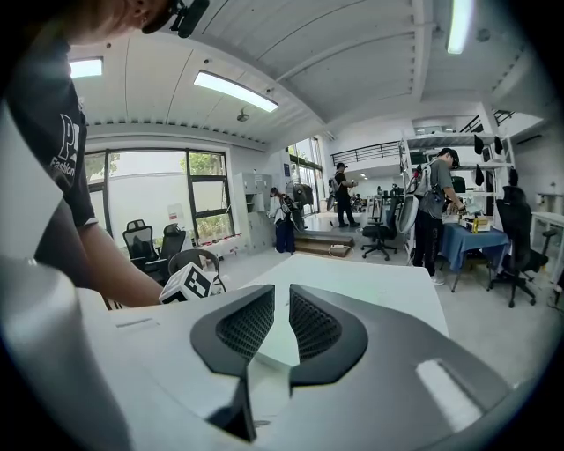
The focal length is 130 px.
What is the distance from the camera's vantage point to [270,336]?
0.286m

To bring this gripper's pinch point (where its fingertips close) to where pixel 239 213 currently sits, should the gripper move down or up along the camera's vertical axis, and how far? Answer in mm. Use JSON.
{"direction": "up", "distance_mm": 234}

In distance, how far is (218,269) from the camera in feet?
4.626

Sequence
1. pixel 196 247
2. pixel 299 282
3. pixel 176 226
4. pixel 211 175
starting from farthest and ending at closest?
pixel 211 175, pixel 196 247, pixel 176 226, pixel 299 282

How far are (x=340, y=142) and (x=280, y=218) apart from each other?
4799 millimetres

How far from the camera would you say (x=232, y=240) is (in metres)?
2.833

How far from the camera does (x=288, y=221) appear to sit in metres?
2.906

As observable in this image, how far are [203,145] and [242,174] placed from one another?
1158mm

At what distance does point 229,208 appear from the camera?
328.1cm

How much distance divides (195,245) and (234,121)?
2.763 metres

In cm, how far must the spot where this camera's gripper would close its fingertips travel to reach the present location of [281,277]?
51.7

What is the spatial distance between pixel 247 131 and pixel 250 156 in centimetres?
70.2

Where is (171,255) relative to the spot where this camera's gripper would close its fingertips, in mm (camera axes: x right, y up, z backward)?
(-1436, -396, -1308)

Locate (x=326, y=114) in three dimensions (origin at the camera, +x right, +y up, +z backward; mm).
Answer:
(932, 2279, -2310)

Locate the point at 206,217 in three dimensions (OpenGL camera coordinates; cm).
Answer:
(-178.2, 10.0, -289.4)

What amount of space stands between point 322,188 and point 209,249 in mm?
4804

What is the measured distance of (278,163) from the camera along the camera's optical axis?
423.2cm

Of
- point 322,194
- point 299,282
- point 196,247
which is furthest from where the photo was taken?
point 322,194

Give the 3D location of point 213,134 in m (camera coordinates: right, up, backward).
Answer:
(-1.527, 1.935, -2.468)

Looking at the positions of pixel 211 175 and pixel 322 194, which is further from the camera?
pixel 322 194

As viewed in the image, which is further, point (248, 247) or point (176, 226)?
point (248, 247)

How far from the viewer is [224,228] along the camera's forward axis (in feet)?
10.659

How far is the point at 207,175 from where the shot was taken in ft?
9.279

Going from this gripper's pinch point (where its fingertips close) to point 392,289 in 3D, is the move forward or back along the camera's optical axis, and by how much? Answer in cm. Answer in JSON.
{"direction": "forward", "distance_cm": 25.6}

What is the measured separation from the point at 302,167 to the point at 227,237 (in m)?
3.845

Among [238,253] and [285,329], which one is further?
[238,253]

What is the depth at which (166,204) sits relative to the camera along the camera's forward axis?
2.213 m
